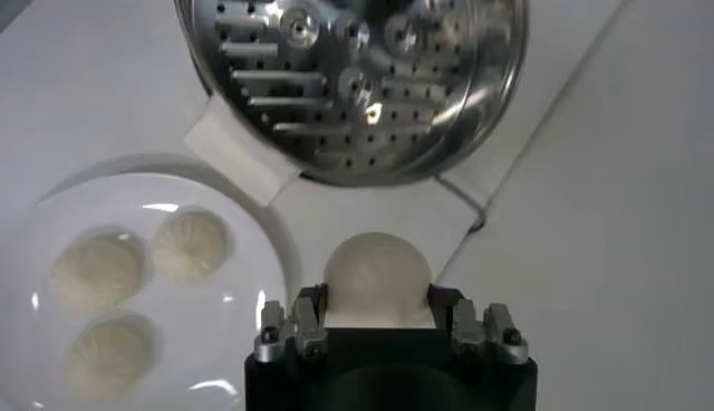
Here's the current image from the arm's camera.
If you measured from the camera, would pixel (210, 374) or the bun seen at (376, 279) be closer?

the bun seen at (376, 279)

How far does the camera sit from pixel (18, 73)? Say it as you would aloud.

three hundred ninety-two millimetres

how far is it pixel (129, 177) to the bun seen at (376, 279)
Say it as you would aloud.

three hundred forty-two millimetres

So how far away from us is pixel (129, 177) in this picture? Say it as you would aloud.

four hundred twelve millimetres

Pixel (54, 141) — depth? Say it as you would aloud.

four hundred six millimetres

